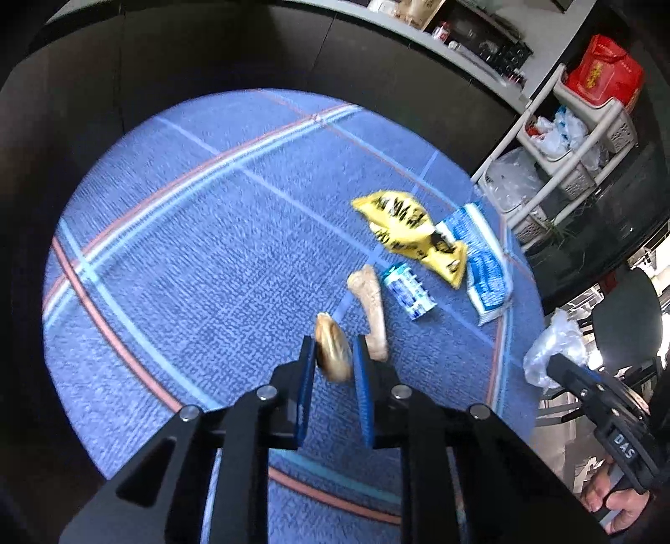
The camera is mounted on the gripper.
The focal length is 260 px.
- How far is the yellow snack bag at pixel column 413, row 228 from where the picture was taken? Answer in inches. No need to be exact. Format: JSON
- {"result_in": 8}
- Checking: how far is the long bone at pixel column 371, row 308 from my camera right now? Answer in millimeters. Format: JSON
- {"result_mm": 160}
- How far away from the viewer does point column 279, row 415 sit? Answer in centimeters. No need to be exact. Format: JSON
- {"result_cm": 7}
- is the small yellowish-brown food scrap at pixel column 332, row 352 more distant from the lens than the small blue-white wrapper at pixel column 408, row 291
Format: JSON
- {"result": false}
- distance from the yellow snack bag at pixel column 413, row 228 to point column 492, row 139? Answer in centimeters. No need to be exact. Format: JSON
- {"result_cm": 119}
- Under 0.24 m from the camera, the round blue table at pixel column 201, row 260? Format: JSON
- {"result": true}
